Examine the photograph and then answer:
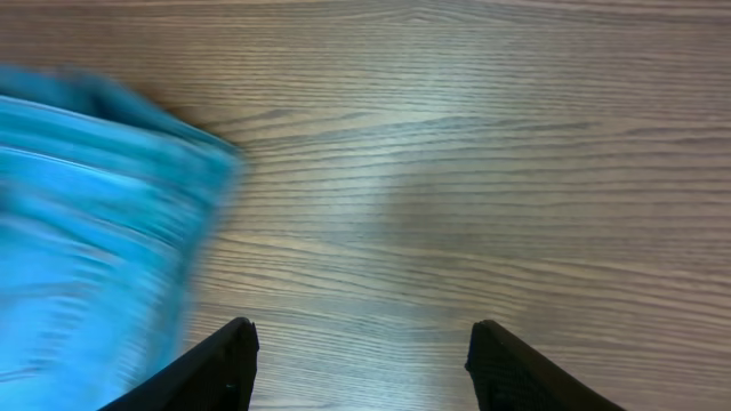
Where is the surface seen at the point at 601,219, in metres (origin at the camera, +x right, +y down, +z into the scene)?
(0.206, 0.014, 0.317)

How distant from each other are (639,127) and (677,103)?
0.111 ft

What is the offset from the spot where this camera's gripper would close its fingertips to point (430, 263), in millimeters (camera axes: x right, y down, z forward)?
(62, 19, 244)

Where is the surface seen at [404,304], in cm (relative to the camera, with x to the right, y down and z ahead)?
(4.0, 9.4, 34.6)

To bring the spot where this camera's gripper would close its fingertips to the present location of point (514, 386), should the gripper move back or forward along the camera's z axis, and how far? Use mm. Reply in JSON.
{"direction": "back", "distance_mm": 24}

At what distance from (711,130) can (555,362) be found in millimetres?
234

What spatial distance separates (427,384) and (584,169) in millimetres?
241

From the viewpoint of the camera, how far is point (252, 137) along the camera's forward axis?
34.8cm

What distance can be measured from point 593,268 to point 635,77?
16.4 centimetres

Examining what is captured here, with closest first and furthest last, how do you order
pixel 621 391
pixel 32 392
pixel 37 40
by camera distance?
pixel 621 391 → pixel 37 40 → pixel 32 392

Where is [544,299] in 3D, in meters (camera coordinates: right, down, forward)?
(0.163, 0.086, 0.330)

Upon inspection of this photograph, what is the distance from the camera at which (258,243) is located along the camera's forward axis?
1.175 feet

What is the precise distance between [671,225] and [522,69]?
0.18 meters

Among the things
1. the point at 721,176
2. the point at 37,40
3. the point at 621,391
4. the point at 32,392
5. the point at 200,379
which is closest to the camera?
the point at 200,379

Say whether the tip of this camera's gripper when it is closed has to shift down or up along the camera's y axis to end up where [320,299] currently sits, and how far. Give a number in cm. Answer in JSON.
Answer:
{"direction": "down", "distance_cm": 5.7}

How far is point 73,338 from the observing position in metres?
0.38

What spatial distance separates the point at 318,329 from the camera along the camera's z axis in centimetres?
35.9

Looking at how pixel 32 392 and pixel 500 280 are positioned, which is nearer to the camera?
pixel 500 280

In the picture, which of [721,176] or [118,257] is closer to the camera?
[721,176]

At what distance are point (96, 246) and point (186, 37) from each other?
0.22 meters

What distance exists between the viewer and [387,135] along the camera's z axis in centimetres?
33.2

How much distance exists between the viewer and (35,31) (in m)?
0.36

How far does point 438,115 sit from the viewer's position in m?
0.33

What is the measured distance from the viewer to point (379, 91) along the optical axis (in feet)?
1.08

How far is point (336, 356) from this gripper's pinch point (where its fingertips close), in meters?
0.29

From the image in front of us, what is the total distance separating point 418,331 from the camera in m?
0.35

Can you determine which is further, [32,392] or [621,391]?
[32,392]
